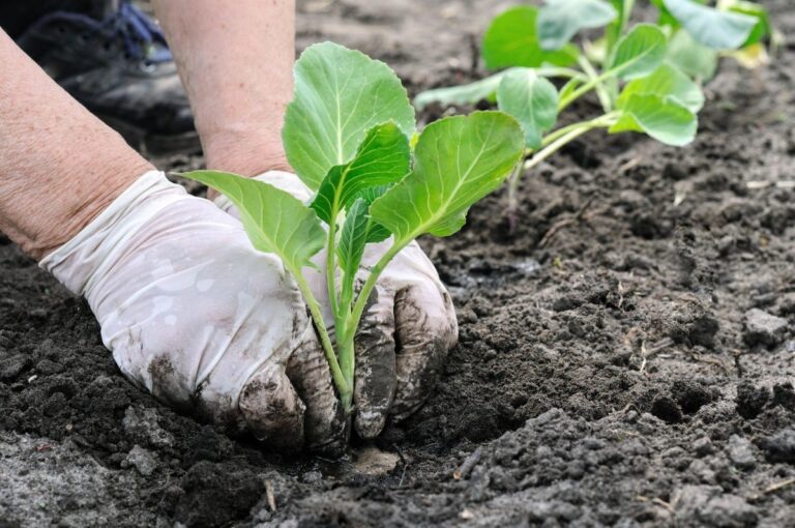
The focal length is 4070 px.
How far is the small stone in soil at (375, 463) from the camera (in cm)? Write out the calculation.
Edges: (353, 463), (397, 463)
Actual size ≈ 2.0 cm
Size in the image = 397 - 353 = 44 px
Depth = focal length * actual size / size in the image = 4070 * 2.0 / 44 = 185.0 cm
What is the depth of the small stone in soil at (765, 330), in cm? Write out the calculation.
Edges: (743, 327), (787, 327)
Actual size ≈ 2.1 cm
Size in the image = 787 - 743 = 44 px
Depth = focal length * actual size / size in the image = 4070 * 2.1 / 44 = 194.2 cm
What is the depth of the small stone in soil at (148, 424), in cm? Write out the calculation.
Edges: (122, 420), (174, 439)
Actual size ≈ 2.5 cm
Size in the image = sqrt((174 - 122)^2 + (439 - 420)^2) = 55 px
Depth = focal length * actual size / size in the image = 4070 * 2.5 / 55 = 185.0 cm
